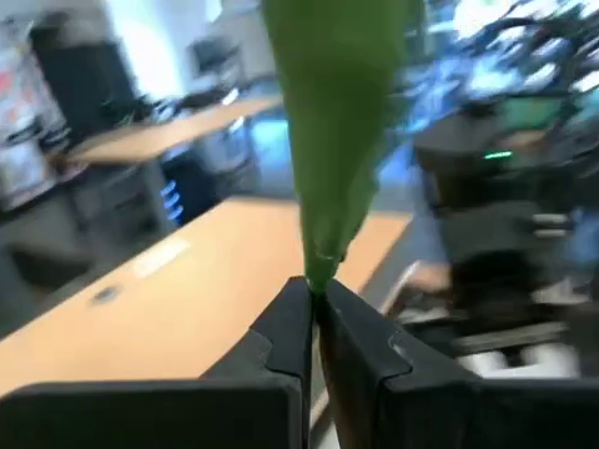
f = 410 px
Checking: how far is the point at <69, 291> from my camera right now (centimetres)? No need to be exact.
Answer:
295 centimetres
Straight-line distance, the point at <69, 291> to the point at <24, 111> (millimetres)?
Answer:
1837 millimetres
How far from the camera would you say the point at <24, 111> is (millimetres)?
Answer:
3555 millimetres
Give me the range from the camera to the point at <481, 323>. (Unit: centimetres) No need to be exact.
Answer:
29 centimetres
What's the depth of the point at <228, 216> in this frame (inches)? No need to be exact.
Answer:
59 inches
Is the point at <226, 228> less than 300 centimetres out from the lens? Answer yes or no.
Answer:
Yes
